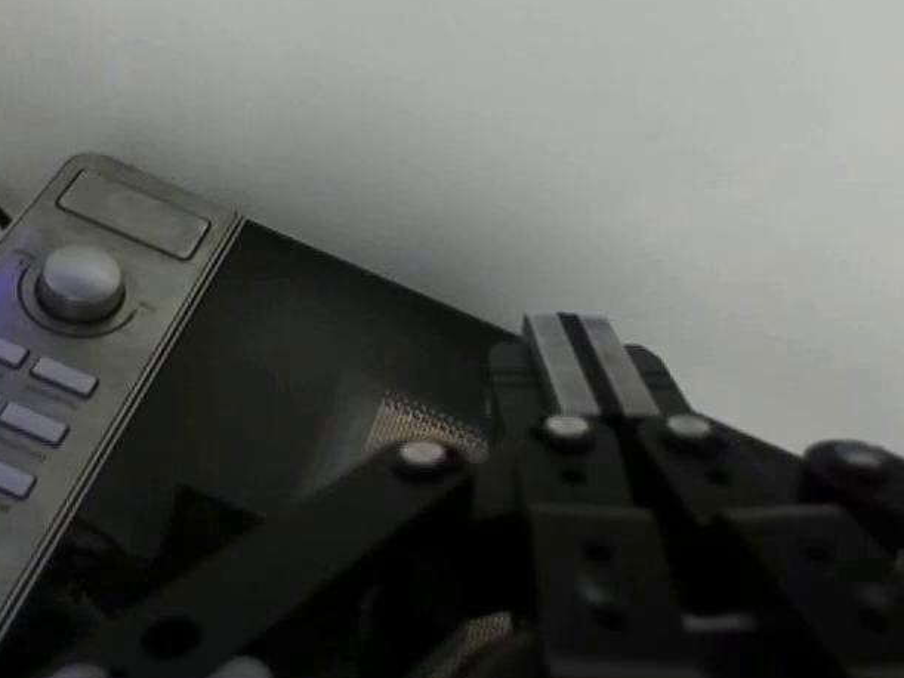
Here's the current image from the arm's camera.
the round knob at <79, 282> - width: 3.1 cm
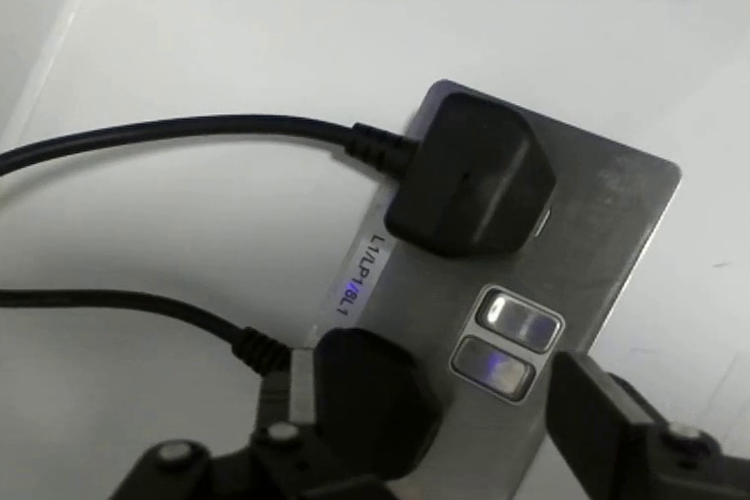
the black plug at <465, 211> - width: 4.4 cm
